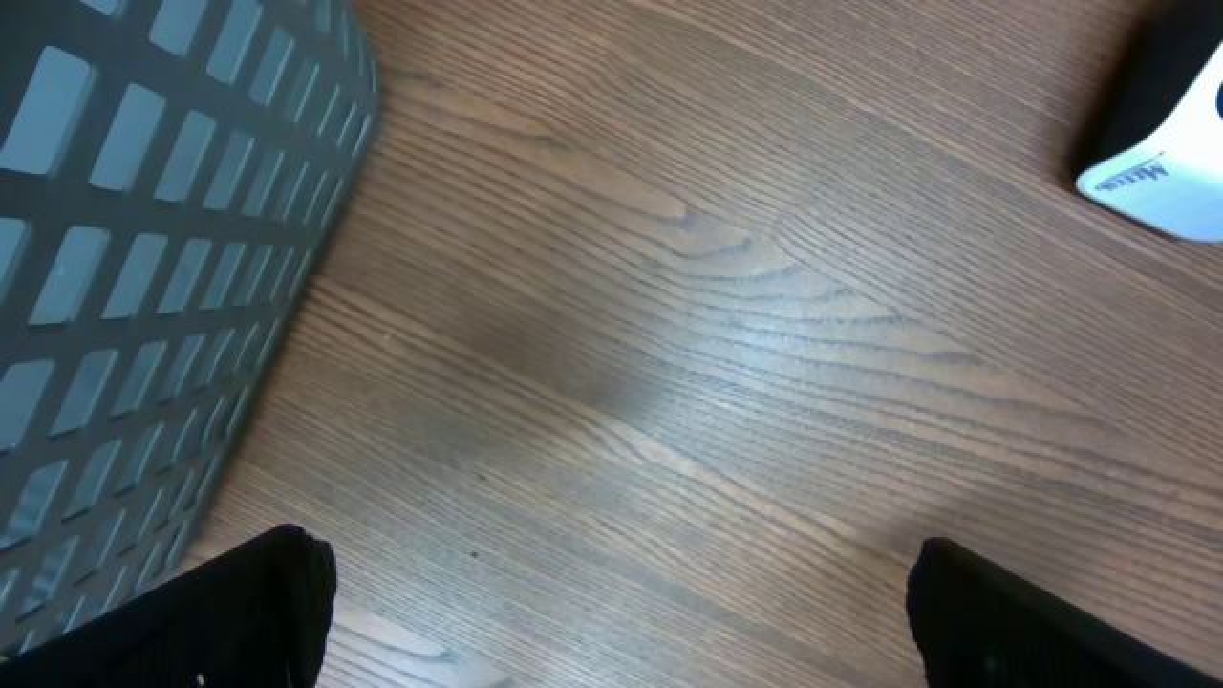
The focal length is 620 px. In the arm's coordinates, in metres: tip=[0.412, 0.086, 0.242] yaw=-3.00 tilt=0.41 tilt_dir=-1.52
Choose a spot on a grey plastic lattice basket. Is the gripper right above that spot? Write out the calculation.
Grey plastic lattice basket: pixel (188, 106)
Where the gripper would land: (595, 384)
Gap right in the picture ≈ -0.112 m
Gap up in the picture ≈ 0.094 m
Picture right, in the arm's axes = (cos(yaw), sin(yaw)) = (cos(-3.00), sin(-3.00)) = (-0.990, -0.141)
Picture up, in the arm's axes = (-sin(yaw), cos(yaw)) = (0.141, -0.990)
Move = gap right × picture right + gap up × picture up = -0.112 × (-0.990, -0.141) + 0.094 × (0.141, -0.990) = (0.124, -0.077) m
New position = tip + move = (0.412, 0.086) + (0.124, -0.077) = (0.536, 0.009) m
Length of the move = √(0.124² + (-0.077)²) = 0.146 m
Lined up (within 0.02 m)? 0.146 ≥ 0.02, so no
